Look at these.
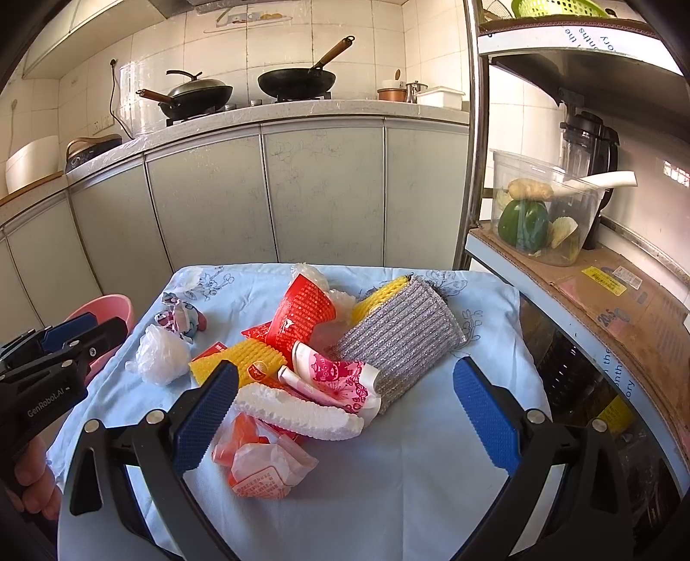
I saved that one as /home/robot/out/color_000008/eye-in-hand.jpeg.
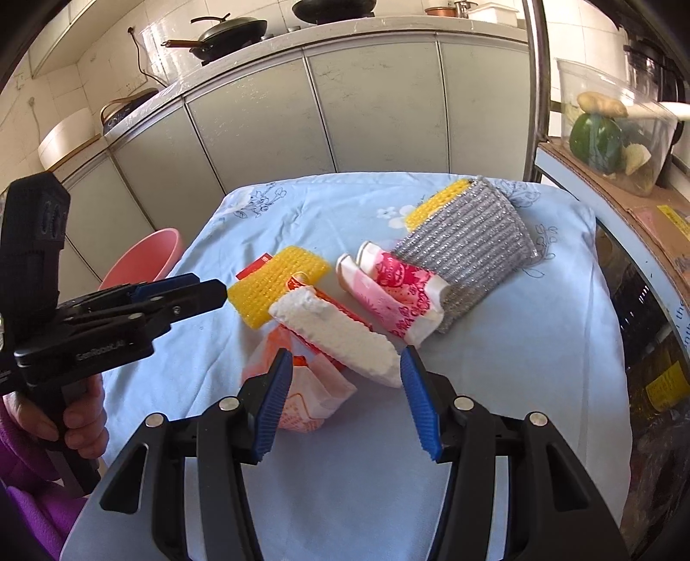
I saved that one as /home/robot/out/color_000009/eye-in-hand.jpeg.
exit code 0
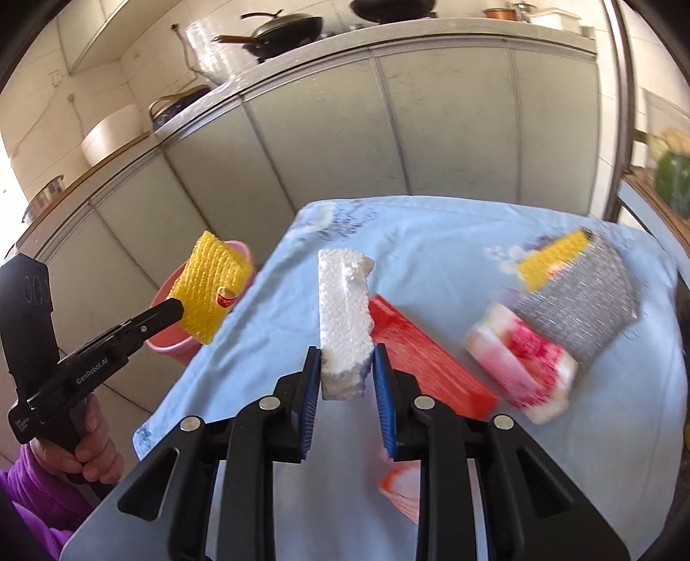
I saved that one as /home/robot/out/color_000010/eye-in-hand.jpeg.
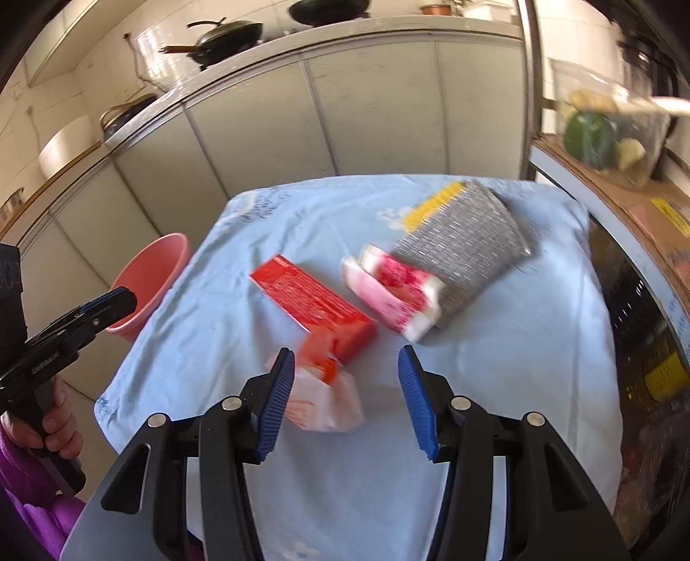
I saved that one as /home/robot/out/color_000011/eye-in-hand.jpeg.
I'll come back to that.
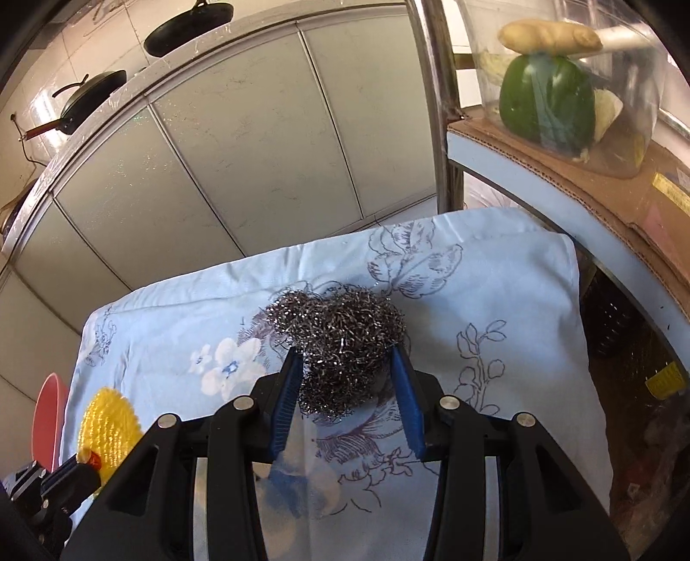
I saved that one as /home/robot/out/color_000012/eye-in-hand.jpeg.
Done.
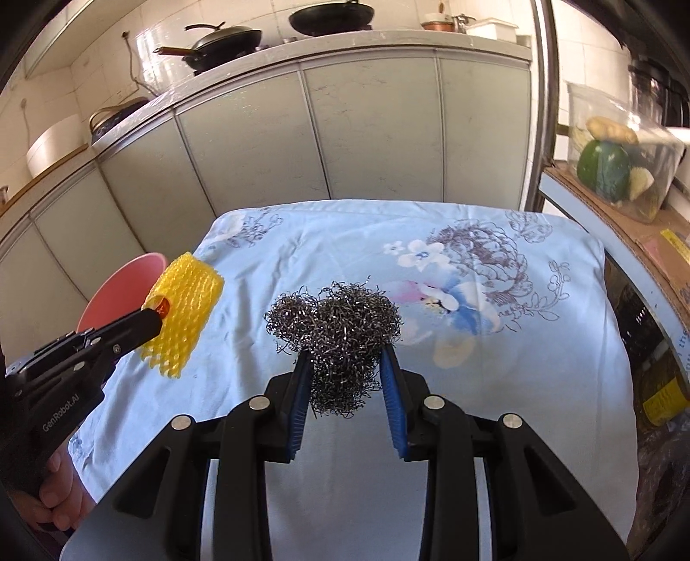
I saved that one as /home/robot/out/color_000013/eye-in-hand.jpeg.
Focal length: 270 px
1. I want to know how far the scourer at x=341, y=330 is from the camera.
11.9 cm
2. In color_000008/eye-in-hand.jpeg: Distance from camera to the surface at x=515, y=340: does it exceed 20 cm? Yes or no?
Yes
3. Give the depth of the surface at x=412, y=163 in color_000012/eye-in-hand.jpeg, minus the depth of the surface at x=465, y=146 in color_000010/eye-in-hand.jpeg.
13.6 cm
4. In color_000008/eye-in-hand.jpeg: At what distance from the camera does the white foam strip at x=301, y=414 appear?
17.1 cm
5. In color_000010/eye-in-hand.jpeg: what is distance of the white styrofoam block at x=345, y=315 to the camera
13.5 cm
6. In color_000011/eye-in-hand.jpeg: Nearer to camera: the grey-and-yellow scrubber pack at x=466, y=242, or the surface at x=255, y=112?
The grey-and-yellow scrubber pack at x=466, y=242
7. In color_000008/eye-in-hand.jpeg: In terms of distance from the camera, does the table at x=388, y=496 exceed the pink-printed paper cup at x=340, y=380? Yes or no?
No
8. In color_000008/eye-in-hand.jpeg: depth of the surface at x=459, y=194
95.8 cm
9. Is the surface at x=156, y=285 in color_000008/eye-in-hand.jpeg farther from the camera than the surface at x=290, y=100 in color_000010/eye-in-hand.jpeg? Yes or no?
Yes
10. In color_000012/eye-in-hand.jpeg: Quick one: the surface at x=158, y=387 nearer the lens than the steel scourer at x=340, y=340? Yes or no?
No
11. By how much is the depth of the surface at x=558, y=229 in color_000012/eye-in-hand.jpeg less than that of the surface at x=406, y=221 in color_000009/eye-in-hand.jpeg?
9.8 cm
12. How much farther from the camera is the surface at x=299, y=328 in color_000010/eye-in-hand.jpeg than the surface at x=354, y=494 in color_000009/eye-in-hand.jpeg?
13.9 cm
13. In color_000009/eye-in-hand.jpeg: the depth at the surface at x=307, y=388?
13.6 cm
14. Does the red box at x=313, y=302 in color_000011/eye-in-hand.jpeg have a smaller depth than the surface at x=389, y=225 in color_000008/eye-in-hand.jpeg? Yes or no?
Yes
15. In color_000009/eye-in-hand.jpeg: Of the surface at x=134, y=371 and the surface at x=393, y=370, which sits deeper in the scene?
The surface at x=134, y=371
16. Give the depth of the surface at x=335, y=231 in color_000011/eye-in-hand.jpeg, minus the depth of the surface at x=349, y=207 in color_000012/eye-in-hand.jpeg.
-51.2 cm
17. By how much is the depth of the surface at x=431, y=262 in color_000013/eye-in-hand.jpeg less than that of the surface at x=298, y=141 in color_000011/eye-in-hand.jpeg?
48.8 cm
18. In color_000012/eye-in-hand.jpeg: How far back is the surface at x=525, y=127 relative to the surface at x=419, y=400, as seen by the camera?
8.0 cm
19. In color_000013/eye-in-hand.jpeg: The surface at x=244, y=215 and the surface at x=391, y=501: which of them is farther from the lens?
The surface at x=244, y=215
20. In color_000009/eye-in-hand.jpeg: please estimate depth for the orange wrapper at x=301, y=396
13.5 cm
